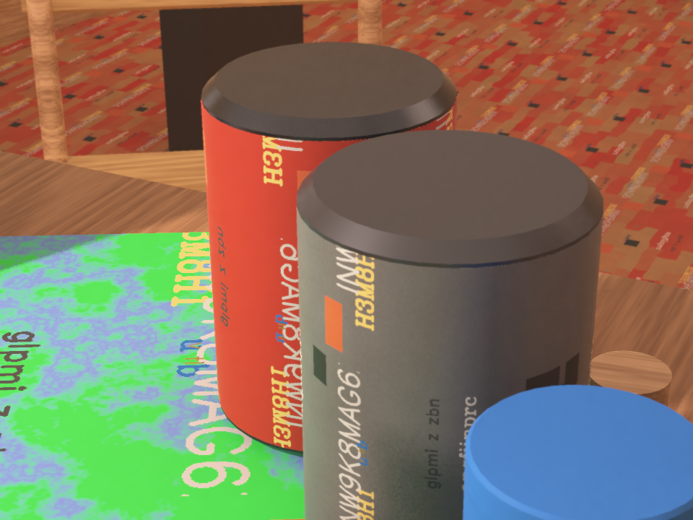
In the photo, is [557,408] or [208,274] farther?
[208,274]

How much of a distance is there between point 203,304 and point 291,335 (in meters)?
0.116

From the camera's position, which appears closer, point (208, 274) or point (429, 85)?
point (429, 85)

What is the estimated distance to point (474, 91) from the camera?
3.231m

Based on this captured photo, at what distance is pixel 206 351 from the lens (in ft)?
1.582

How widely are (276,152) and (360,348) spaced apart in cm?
7.6

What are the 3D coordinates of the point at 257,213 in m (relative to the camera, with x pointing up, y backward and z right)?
(0.013, -0.389, -0.025)

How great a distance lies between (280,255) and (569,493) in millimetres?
150

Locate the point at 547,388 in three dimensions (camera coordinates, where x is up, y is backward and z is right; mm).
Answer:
(-27, -295, 42)

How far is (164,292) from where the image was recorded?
52.1cm

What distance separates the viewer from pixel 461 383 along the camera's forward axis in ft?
1.049

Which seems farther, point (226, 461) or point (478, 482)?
point (226, 461)

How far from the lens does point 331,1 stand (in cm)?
163.1

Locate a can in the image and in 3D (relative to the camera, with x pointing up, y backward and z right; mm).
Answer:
(433, 308), at (-11, -311, 19)

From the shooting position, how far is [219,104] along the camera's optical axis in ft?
1.280

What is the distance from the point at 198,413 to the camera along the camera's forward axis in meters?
0.447

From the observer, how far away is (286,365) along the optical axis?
1.336ft
